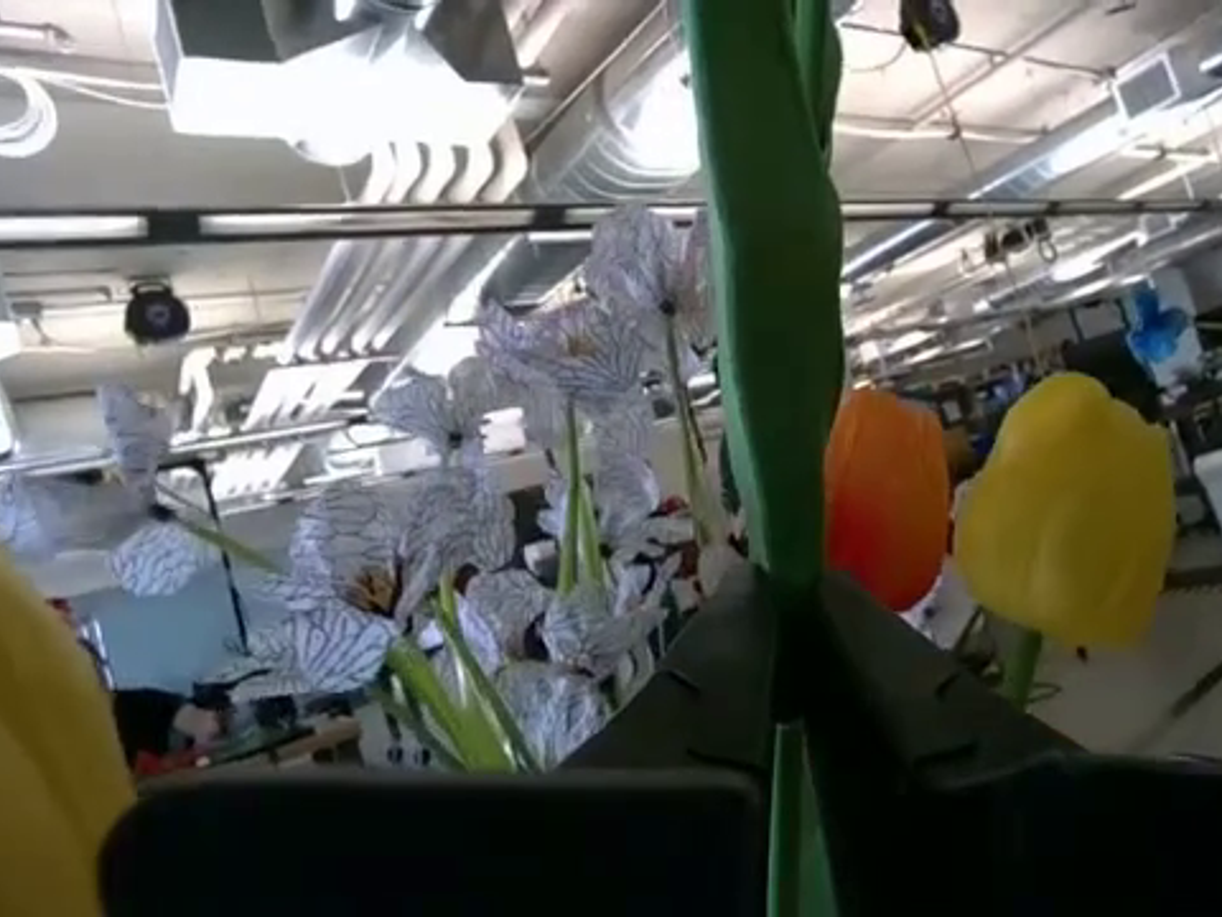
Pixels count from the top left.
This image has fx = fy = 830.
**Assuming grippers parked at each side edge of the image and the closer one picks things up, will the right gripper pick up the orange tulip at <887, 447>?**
Yes.

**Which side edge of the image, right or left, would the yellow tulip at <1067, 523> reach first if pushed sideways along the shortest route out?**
Right.

